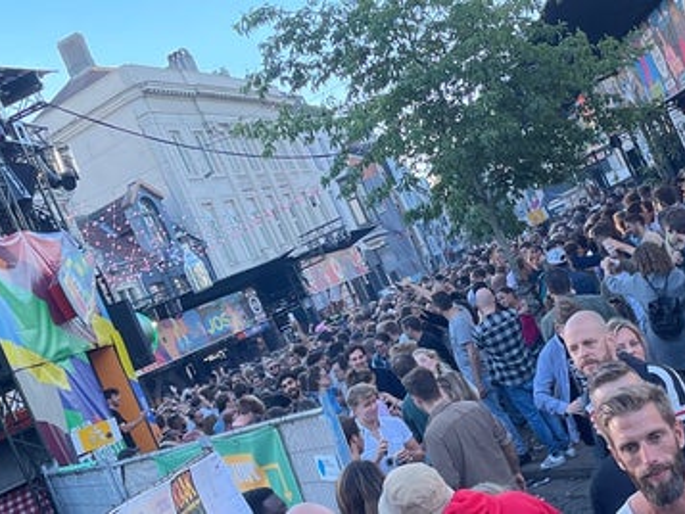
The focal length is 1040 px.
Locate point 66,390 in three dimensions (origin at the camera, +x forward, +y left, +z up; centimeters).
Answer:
(1529, 401, -194)

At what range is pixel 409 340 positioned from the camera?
33.3 ft

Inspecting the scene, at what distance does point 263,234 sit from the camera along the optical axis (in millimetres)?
51195

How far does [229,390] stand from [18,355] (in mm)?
2888

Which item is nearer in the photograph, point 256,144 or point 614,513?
point 614,513

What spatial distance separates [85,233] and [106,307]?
1851 centimetres

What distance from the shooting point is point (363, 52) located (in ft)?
46.9

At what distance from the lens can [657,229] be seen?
10.2m

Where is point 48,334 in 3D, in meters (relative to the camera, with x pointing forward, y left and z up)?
(15.49, 4.31, -1.14)

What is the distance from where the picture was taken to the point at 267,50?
1466 centimetres

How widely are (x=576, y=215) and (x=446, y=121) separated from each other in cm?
594

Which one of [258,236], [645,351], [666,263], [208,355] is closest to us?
[645,351]

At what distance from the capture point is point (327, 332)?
55.3ft

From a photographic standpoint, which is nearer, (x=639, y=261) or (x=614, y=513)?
(x=614, y=513)

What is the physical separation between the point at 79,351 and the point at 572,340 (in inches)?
494

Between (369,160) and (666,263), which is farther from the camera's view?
(369,160)

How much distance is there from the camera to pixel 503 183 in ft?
48.8

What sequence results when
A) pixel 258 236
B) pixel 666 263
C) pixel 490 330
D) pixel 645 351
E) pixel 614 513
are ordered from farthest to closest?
pixel 258 236 → pixel 490 330 → pixel 666 263 → pixel 645 351 → pixel 614 513

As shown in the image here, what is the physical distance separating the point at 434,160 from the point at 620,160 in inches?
732

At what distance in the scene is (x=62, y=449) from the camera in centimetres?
1449

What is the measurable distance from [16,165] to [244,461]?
11.4 meters

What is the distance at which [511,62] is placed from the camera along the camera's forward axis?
47.4 feet

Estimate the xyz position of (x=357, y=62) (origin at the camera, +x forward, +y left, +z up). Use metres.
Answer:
(14.26, -0.21, 2.68)
